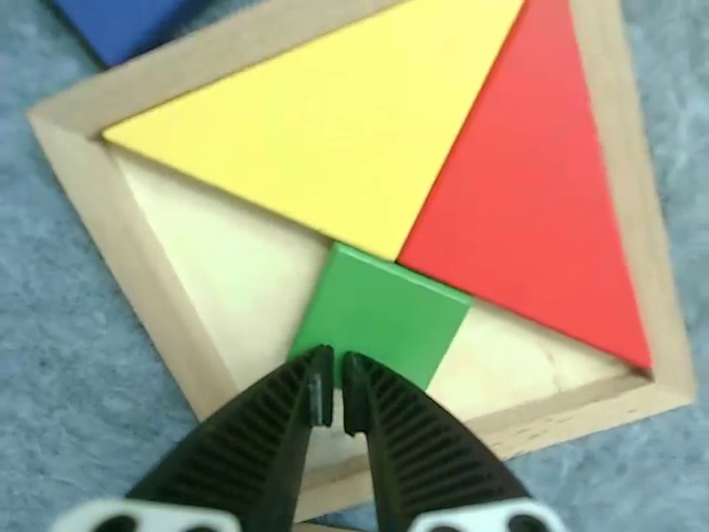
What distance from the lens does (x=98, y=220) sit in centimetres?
11.1

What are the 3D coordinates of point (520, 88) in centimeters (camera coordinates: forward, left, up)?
(10.2, -3.1, 3.6)

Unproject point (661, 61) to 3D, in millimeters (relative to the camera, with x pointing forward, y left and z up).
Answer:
(109, -64, 45)

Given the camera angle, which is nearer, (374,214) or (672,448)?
(374,214)

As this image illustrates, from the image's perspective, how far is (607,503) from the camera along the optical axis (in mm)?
146

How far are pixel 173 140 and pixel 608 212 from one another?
95mm

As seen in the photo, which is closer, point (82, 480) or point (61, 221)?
point (61, 221)

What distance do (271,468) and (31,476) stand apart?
0.103m

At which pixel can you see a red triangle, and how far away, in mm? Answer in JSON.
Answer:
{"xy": [532, 212], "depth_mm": 110}

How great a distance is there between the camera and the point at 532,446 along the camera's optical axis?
13.0cm

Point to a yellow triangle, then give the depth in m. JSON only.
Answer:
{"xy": [334, 123], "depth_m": 0.104}

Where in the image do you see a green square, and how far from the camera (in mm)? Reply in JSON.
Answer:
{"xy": [382, 316], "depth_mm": 118}

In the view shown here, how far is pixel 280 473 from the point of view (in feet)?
0.283

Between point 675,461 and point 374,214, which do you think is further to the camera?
point 675,461

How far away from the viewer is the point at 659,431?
139 millimetres

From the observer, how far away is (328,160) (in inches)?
4.17

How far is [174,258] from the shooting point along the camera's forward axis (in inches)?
4.75

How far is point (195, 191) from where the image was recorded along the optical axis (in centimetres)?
11.5

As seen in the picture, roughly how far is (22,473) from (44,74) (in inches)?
4.38

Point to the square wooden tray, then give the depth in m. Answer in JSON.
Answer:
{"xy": [125, 247], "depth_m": 0.113}

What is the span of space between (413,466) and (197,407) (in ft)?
0.215
